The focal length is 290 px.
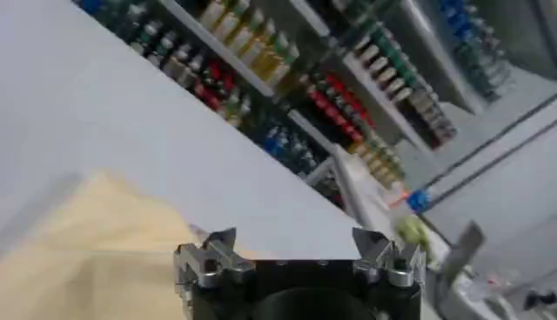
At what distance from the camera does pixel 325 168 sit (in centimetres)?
133.9

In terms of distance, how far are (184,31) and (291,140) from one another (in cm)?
74.7

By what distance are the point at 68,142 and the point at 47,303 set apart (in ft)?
0.51

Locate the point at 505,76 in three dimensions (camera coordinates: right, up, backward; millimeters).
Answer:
(1219, 470, -1538)

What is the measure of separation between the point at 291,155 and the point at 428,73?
0.96 metres

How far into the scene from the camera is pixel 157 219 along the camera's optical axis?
297 millimetres

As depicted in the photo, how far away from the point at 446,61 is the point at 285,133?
0.90 m

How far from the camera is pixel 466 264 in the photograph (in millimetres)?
810

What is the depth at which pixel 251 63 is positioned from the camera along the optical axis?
1.28 metres

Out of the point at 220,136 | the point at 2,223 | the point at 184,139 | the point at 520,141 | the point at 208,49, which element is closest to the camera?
the point at 2,223

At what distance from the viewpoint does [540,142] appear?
96.10 inches

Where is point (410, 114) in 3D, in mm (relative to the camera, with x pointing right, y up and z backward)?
(718, 272, -1570)

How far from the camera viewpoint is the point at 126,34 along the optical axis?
1.16 metres

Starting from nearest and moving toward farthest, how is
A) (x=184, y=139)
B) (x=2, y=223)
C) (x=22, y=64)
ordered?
(x=2, y=223) < (x=22, y=64) < (x=184, y=139)

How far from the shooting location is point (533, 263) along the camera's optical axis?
3122mm

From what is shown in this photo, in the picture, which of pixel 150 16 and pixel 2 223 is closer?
pixel 2 223

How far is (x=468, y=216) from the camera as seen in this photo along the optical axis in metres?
2.81

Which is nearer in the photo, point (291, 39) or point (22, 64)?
point (22, 64)

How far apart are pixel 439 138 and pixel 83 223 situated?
1791mm

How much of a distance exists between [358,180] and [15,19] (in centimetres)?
109.1

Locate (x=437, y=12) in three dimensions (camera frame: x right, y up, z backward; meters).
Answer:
(0.734, 0.704, -1.324)

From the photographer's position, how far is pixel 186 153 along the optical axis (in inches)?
16.47

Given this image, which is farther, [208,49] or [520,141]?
[520,141]
